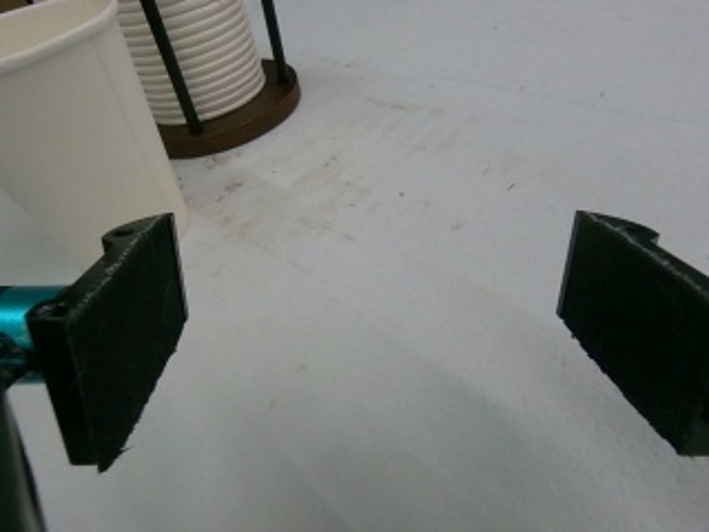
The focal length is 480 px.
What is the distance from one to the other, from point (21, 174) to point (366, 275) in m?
0.122

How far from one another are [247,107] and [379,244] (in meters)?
0.137

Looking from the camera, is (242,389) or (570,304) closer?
(570,304)

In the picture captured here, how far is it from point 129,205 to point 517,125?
0.575 ft

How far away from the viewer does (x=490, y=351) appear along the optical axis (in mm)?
142

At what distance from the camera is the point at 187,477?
128mm

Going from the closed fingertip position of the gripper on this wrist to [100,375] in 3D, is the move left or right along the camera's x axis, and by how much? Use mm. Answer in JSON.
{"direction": "left", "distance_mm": 43}

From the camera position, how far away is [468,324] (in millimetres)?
150

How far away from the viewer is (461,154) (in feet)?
0.723

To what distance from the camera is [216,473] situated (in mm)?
128

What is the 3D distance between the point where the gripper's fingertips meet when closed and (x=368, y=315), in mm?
48

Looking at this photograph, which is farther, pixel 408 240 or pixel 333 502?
pixel 408 240

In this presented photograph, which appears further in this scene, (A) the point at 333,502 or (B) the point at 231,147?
(B) the point at 231,147

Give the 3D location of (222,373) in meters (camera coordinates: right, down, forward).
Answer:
(-0.042, 0.034, 0.152)

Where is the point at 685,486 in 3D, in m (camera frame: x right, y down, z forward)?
(0.073, 0.049, 0.109)

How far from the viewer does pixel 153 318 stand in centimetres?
9.2

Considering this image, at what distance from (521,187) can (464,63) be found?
5.18 inches

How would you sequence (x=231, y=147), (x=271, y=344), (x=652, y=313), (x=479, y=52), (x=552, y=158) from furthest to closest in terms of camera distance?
(x=479, y=52) → (x=231, y=147) → (x=552, y=158) → (x=271, y=344) → (x=652, y=313)

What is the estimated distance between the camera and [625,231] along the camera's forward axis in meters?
0.090

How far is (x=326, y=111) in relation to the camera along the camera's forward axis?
275 mm

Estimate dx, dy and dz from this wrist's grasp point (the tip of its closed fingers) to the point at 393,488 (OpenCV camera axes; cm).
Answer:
(0.5, 4.8, 0.6)

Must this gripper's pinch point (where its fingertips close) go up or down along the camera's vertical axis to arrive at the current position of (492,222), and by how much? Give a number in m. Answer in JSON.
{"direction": "up", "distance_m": 0.023}

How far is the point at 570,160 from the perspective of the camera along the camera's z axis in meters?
0.203

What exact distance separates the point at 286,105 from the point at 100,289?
0.733 ft

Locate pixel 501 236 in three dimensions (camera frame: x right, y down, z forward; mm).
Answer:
(53, -11, 177)

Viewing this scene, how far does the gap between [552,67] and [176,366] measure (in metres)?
0.247

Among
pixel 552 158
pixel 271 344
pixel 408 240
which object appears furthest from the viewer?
pixel 552 158
